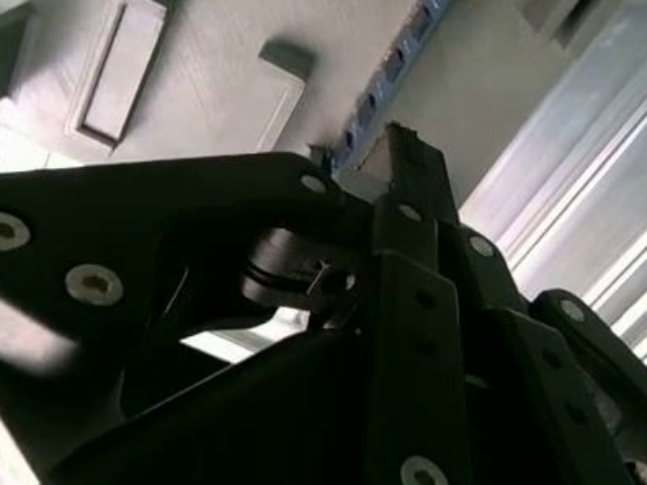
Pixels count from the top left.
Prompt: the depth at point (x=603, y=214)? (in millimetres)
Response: It's 241 mm away.

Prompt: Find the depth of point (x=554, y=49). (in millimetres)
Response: I'd say 203 mm.

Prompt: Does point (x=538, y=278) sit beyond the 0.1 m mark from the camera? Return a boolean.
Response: true

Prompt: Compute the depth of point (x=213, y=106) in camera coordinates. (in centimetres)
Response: 22.4 cm.

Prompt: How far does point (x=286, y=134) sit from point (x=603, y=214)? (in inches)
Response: That's roughly 4.9 in.

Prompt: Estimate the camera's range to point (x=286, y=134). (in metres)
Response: It's about 0.228 m away.

